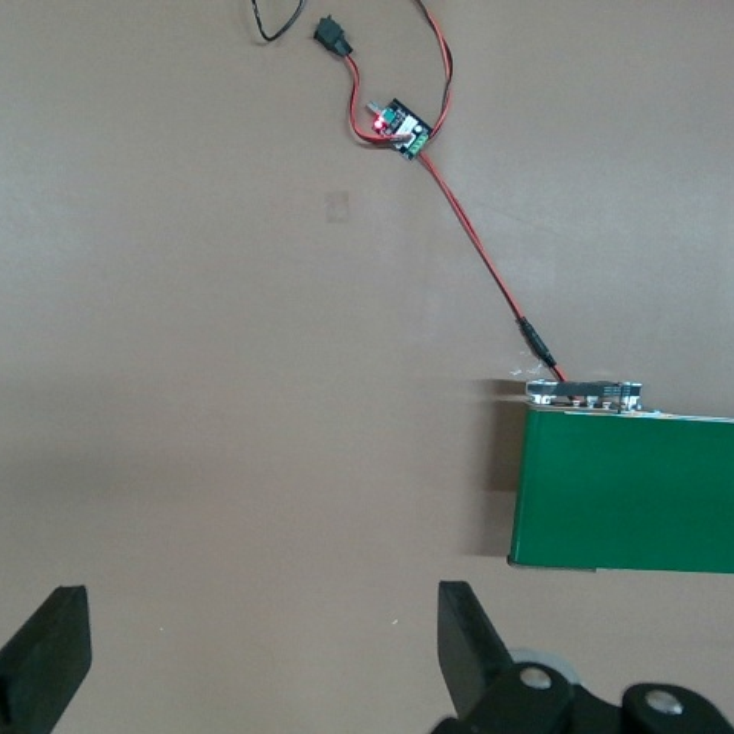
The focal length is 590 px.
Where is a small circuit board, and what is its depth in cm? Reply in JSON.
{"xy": [396, 121], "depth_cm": 55.7}
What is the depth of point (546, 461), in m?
0.546
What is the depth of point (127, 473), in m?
0.603
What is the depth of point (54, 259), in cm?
57.2
